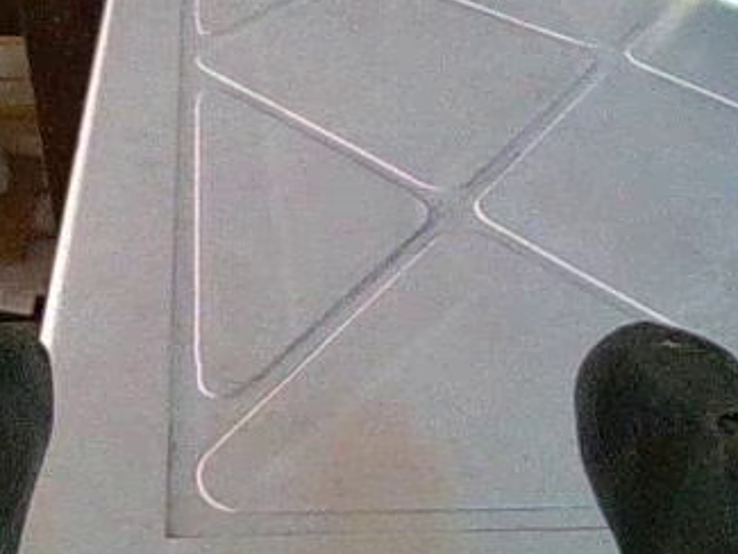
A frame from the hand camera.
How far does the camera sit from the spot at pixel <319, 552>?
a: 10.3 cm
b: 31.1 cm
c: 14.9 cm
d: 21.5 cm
c
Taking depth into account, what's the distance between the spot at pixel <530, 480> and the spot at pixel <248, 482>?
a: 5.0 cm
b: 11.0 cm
a
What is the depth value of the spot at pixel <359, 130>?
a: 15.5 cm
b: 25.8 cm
b
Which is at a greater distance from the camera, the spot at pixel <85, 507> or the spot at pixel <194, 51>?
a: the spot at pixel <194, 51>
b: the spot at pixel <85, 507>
a
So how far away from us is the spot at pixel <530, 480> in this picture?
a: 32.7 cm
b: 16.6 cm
b
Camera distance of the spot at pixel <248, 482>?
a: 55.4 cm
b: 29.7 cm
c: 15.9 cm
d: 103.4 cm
c
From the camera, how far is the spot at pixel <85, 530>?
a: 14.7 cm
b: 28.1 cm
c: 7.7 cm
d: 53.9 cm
a
